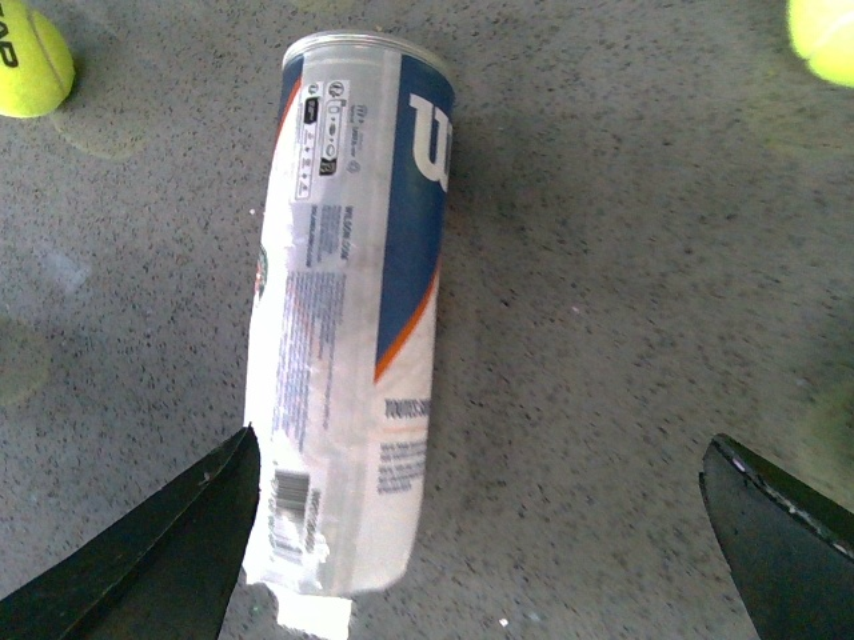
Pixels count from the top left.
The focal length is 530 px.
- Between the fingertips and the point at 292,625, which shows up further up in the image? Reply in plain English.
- In the image, the fingertips appear further up.
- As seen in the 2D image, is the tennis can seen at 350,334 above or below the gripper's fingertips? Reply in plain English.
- In the 2D image, the tennis can seen at 350,334 is above the gripper's fingertips.
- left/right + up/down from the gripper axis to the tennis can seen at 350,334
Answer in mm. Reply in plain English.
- The gripper should go 35 millimetres left and 27 millimetres down.
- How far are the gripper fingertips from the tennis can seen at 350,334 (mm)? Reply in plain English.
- About 96 millimetres.
